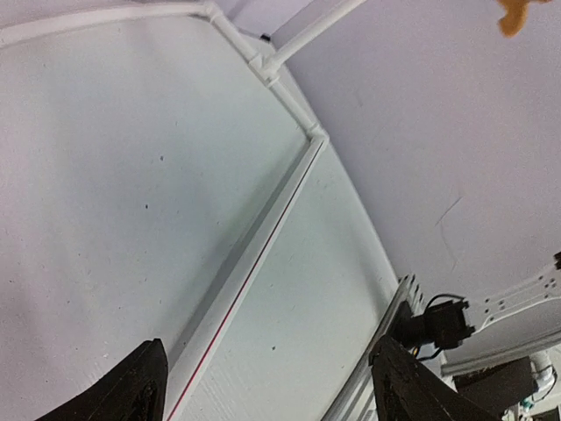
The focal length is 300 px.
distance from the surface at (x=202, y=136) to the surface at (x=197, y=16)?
I'd say 0.329 m.
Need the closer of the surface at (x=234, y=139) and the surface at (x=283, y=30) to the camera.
The surface at (x=234, y=139).
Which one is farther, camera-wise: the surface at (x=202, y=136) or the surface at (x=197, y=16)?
It would be the surface at (x=197, y=16).
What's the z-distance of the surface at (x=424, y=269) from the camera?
About 0.654 m from the camera.
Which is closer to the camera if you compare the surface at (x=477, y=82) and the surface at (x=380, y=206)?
The surface at (x=477, y=82), it seems.
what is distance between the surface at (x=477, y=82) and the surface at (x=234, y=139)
Straight line: 0.536 m.
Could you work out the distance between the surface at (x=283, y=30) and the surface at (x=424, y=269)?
approx 0.741 m
